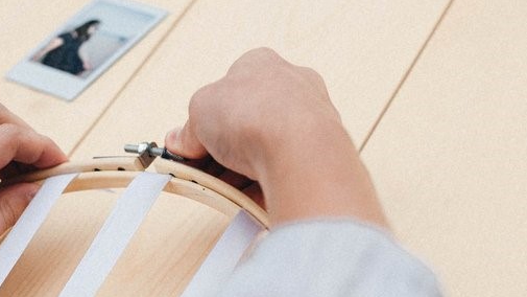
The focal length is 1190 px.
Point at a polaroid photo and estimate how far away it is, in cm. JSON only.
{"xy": [85, 46], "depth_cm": 65.9}
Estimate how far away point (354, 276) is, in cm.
36.9
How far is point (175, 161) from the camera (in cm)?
53.3
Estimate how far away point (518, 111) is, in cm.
56.0
